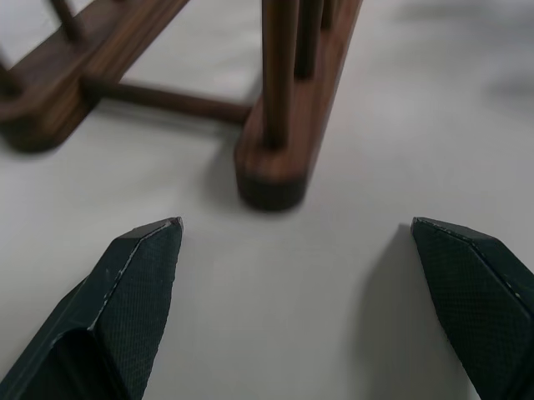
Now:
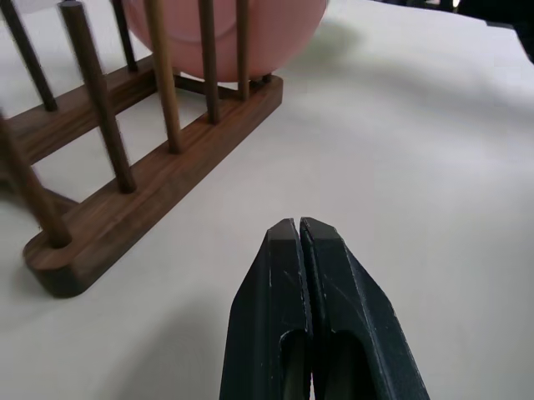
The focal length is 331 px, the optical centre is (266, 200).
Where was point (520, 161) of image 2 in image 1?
out of view
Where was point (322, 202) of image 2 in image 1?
out of view
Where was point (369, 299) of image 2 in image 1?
on the gripper
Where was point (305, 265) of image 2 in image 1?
on the gripper
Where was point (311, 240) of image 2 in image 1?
on the gripper
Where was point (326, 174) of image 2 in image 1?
out of view
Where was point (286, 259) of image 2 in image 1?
on the gripper
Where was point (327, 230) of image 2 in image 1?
on the gripper
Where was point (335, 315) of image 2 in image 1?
on the gripper
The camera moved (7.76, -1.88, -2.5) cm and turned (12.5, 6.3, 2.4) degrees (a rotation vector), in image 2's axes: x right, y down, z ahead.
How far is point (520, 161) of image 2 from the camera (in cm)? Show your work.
Same point in image 1: out of view, so can't triangulate
Depth by eye ≈ 22.1 cm
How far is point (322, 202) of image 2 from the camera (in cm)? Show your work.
Same point in image 1: out of view, so can't triangulate
Depth by eye ≈ 18.4 cm
